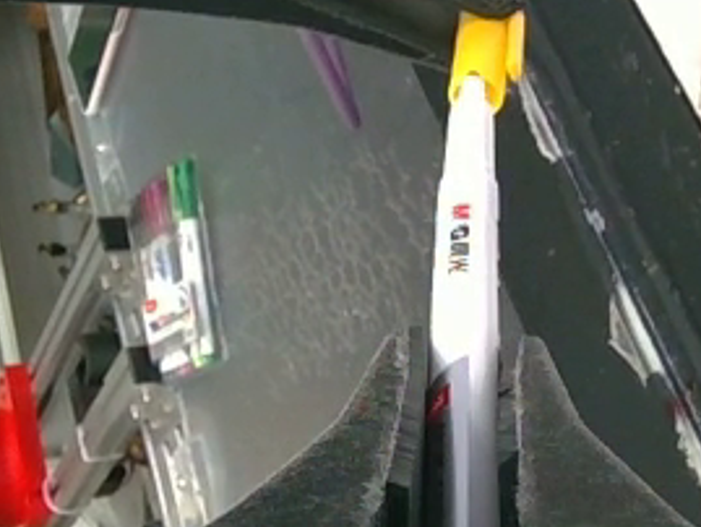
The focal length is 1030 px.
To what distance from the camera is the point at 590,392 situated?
1.311ft

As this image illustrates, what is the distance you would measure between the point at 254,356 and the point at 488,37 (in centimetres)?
48.1

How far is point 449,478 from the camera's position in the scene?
11.2 centimetres

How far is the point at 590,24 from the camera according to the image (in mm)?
394

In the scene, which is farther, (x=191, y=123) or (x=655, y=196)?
(x=191, y=123)

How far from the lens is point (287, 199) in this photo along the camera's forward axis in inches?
24.49

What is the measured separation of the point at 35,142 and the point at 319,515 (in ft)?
8.592

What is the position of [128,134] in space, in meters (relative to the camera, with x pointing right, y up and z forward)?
(-0.175, 0.105, 0.858)

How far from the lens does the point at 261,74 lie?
645 mm

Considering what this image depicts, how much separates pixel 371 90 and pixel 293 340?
16.8 cm

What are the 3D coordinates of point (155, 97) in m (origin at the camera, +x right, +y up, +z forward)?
(-0.145, 0.126, 0.804)

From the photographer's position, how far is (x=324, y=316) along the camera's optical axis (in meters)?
0.590

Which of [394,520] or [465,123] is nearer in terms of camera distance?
[394,520]

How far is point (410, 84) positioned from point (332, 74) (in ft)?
0.217

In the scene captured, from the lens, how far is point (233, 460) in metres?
0.705

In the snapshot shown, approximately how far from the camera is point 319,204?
1.934 feet

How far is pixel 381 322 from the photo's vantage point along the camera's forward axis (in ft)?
1.757

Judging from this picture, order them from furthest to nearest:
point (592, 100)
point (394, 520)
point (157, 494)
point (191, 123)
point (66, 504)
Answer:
point (66, 504)
point (157, 494)
point (191, 123)
point (592, 100)
point (394, 520)

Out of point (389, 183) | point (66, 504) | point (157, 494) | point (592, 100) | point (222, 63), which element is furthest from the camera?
point (66, 504)

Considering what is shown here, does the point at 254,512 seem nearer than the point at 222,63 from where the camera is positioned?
Yes

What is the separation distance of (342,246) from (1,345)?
1741 millimetres

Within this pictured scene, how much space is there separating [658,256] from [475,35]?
186 mm

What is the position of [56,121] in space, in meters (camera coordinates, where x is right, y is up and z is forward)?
(-0.713, 0.352, 2.646)
